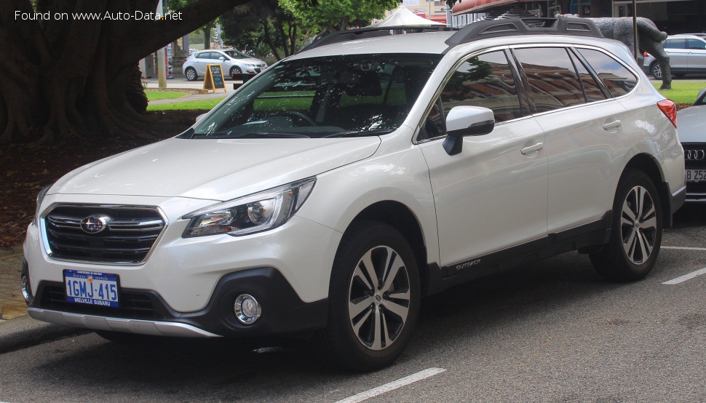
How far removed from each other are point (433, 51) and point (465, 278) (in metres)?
1.43

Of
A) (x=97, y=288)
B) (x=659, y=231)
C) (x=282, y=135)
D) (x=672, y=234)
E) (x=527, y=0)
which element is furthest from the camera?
(x=527, y=0)

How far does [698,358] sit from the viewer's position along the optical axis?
500 cm

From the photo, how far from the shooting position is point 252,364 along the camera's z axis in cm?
521

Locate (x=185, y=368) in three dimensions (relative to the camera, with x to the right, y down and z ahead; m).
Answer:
(-0.96, 0.96, 5.20)

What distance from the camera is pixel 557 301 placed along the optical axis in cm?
648

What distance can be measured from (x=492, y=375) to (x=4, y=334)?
3047mm

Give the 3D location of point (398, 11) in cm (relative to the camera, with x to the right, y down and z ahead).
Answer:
(176, -736, 3500)

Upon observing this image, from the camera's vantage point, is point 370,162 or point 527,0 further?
point 527,0

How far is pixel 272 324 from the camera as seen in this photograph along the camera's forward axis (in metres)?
4.32

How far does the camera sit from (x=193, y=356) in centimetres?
544

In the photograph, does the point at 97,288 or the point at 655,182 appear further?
the point at 655,182

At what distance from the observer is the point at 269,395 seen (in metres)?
4.61

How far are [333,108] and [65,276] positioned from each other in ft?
6.20

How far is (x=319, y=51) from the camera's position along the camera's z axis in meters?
6.25

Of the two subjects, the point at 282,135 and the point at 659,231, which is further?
the point at 659,231

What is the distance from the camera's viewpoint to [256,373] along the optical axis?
5.01 m

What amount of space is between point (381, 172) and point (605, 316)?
2.10 meters

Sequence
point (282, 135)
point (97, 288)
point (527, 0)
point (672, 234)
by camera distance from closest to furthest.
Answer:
point (97, 288) → point (282, 135) → point (672, 234) → point (527, 0)

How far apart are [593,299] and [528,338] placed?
1192 millimetres

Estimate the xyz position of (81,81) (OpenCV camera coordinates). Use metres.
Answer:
(-3.91, -1.73, 13.01)

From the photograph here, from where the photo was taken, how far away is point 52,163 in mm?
11461

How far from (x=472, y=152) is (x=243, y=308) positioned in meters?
1.82
